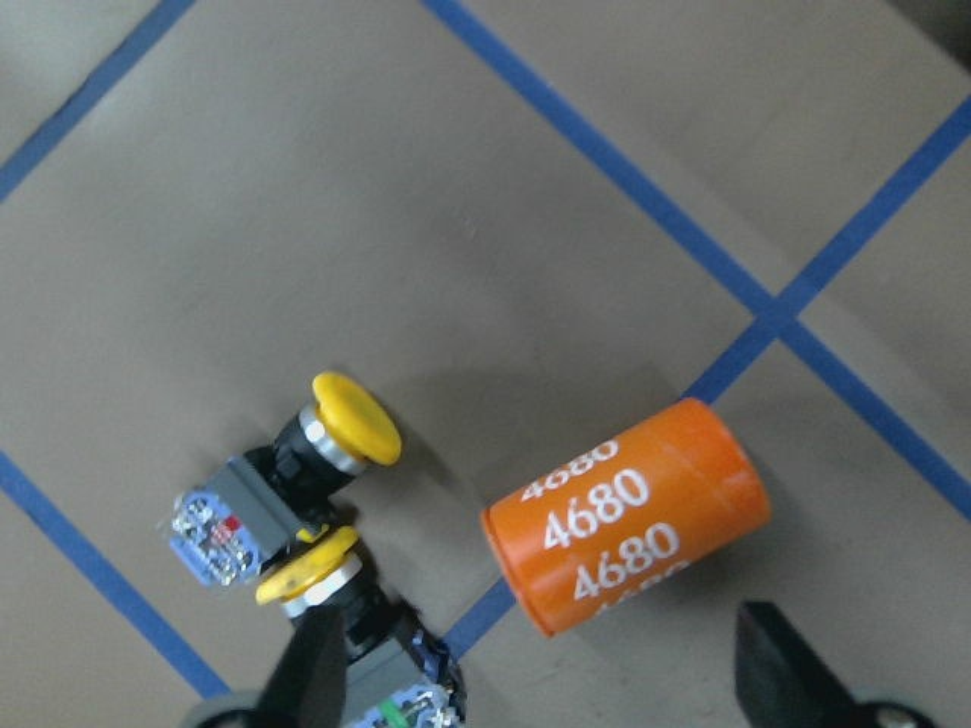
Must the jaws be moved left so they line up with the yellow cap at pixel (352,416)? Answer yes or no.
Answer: Yes.
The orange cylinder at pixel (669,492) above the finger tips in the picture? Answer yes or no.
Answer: Yes.
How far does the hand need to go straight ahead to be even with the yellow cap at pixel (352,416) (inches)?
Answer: 2.6 inches.
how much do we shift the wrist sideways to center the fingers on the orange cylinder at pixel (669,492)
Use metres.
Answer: Right by 0.041 metres.
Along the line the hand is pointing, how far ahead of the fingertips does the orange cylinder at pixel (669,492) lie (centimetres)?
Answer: 4.8 centimetres.
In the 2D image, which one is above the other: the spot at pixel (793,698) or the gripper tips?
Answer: The gripper tips.
